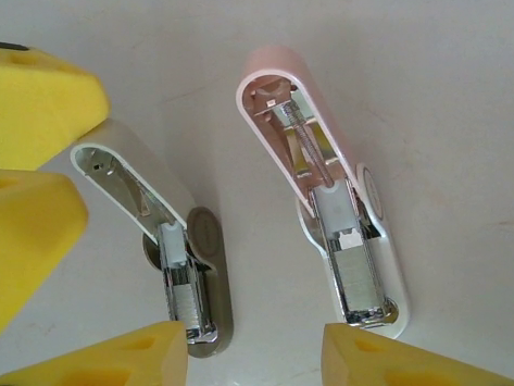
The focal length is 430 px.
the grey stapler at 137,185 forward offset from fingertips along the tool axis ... 9 cm
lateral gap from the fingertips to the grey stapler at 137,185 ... left by 5 cm
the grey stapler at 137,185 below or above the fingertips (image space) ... above
